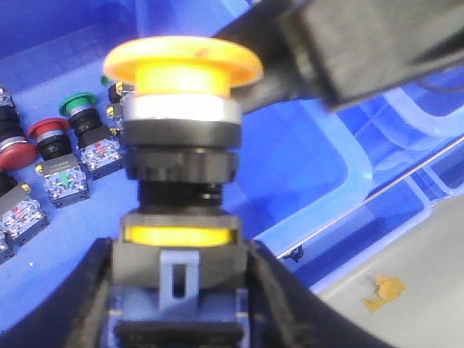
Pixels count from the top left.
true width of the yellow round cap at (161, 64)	1 centimeter
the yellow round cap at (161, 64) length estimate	3 centimeters
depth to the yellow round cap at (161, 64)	9 centimeters
